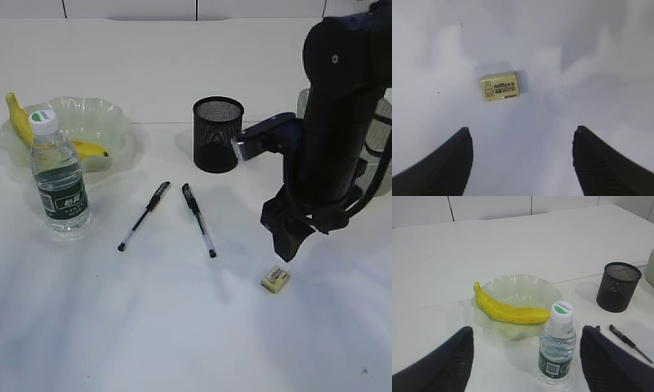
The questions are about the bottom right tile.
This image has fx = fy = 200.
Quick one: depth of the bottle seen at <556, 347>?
About 312 mm
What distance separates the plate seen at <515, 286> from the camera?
About 558 mm
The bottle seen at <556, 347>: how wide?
About 57 mm
